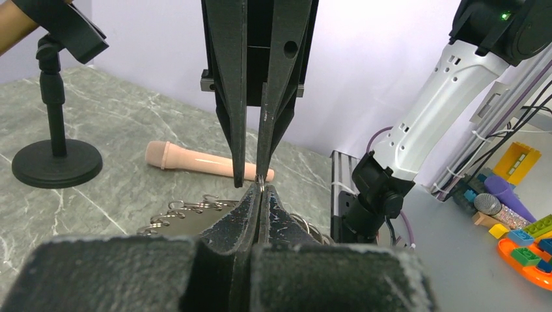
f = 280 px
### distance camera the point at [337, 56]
The point at [337, 56] sits about 0.655 m away.

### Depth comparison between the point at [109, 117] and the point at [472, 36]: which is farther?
The point at [109, 117] is the more distant one.

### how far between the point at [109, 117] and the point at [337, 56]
Somewhere around 0.519 m.

